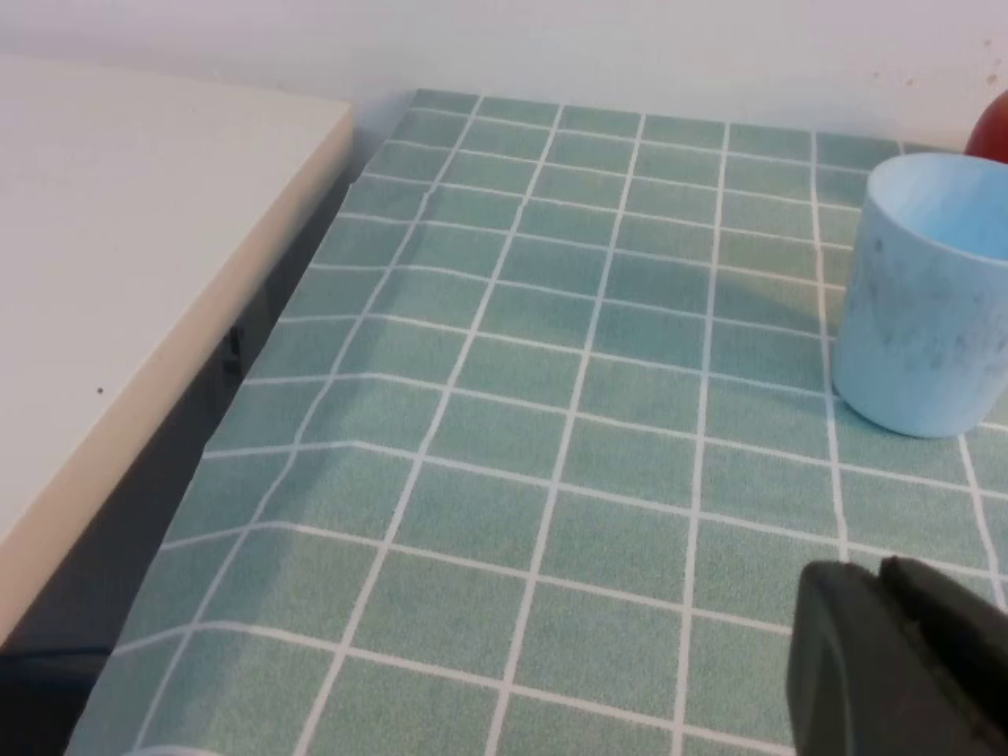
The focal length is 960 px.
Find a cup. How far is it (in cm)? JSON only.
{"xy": [928, 293], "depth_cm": 33.2}
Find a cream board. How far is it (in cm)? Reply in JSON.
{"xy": [111, 268], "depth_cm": 44.4}
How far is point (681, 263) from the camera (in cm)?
47.9
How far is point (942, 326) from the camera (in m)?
0.34
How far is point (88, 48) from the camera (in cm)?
66.5
